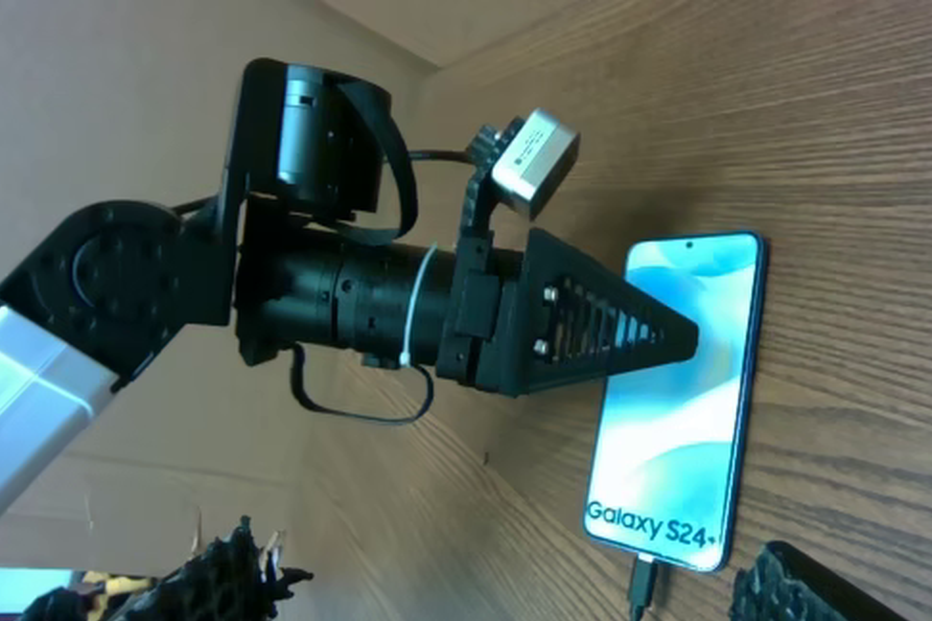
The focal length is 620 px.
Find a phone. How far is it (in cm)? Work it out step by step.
Pixel: (672, 428)
Opposite edges: (654, 556), (695, 237)
Span in pixels = √((695 − 654)² + (556 − 237)²) = 322 px
True span ≈ 15.9 cm
Depth = focal length × true span ÷ span in pixels = 620 × 15.9 ÷ 322 = 30.6 cm
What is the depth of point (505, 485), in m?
0.43
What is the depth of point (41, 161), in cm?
65.6
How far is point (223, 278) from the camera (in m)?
0.25
